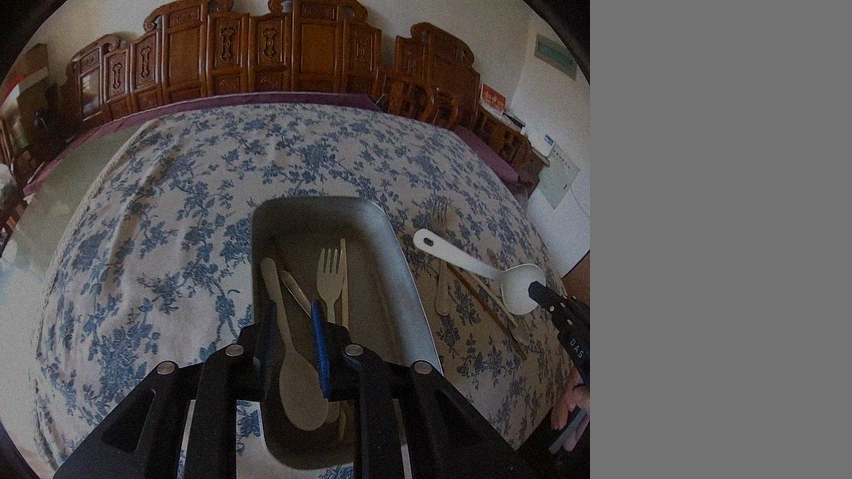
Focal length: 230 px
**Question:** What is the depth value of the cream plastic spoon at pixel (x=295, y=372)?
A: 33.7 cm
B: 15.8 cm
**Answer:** B

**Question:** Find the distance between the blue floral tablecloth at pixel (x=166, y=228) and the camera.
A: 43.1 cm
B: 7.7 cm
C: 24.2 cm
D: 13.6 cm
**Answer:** C

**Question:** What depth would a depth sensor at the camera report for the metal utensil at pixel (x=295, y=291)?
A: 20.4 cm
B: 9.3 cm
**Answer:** A

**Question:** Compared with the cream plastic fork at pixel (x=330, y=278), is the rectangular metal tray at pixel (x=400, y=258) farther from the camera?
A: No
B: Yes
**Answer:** A

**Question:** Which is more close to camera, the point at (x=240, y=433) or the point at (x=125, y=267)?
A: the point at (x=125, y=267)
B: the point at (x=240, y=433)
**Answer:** B

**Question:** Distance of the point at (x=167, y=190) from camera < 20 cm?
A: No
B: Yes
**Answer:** A

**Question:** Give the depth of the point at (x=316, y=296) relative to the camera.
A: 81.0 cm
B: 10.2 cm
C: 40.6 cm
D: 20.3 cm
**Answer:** D

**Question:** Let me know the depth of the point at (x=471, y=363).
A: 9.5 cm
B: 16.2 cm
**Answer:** B

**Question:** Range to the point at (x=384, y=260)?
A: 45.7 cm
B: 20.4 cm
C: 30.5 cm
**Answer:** B

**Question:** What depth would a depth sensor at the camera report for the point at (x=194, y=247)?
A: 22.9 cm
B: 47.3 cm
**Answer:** A

